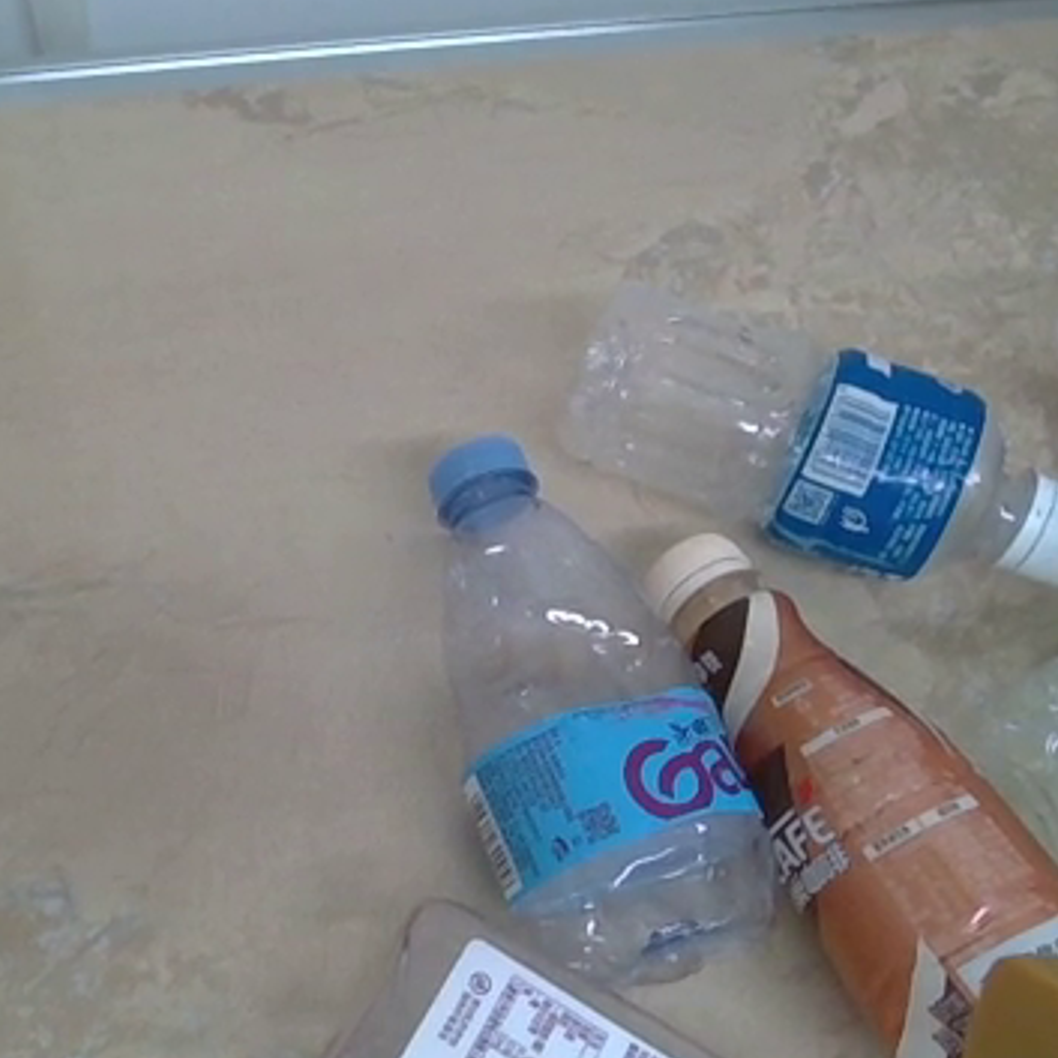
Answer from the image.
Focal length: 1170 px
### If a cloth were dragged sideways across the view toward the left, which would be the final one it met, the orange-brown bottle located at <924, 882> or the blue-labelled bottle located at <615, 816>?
The blue-labelled bottle

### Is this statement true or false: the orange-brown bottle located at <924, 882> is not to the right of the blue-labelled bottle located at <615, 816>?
False

